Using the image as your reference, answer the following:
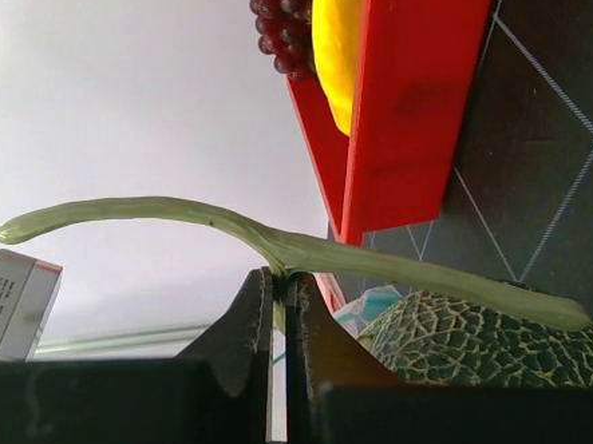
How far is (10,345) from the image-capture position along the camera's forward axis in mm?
175

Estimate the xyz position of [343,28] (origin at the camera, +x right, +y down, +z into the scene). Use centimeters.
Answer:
(3.4, -14.0, 38.1)

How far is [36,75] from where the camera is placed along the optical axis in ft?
2.033

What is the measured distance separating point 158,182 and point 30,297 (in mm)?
600

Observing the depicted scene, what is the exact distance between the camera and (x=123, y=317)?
100.3 cm

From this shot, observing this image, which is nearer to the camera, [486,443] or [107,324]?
[486,443]

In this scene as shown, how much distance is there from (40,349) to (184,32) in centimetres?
72.3

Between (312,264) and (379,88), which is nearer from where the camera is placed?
(312,264)

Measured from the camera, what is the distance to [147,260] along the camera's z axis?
89.1cm

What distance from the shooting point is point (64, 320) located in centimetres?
98.0

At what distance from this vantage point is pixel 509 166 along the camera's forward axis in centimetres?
29.1

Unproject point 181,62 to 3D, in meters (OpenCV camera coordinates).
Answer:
(-0.139, -0.193, 0.633)

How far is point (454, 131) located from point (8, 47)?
518 millimetres

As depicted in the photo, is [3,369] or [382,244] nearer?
[3,369]

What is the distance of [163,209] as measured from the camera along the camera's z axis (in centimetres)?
15.3

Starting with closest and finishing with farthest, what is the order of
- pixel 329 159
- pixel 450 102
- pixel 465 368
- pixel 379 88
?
1. pixel 465 368
2. pixel 379 88
3. pixel 450 102
4. pixel 329 159

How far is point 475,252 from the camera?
0.343m

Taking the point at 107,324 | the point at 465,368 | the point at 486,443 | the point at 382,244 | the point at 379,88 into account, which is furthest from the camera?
the point at 107,324

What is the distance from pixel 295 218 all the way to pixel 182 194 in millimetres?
187

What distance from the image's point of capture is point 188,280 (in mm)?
947

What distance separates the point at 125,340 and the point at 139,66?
599mm

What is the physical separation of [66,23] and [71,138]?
0.533ft

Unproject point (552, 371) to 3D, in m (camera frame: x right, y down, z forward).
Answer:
(0.064, 0.037, 0.130)
